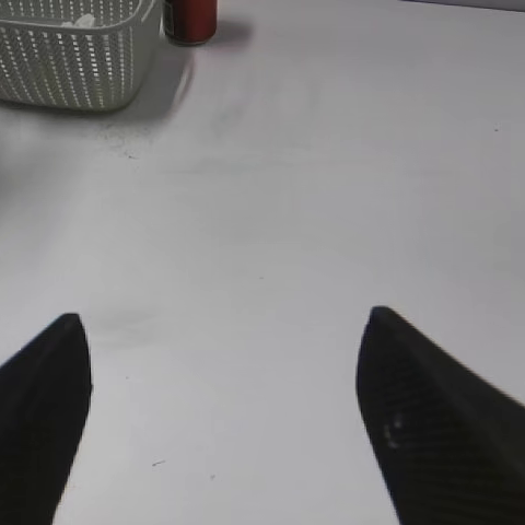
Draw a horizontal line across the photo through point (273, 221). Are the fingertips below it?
yep
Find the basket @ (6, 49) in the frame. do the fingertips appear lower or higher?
lower
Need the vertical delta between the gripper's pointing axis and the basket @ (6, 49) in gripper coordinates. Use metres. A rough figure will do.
up 0.04 metres
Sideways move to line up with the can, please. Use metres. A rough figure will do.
left 0.03 metres
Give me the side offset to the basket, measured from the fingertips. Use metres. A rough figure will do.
left 0.16 metres
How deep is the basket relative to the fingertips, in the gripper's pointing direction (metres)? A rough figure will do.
0.34 metres
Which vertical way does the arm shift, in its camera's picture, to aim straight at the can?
up
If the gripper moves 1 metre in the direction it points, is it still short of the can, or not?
nope
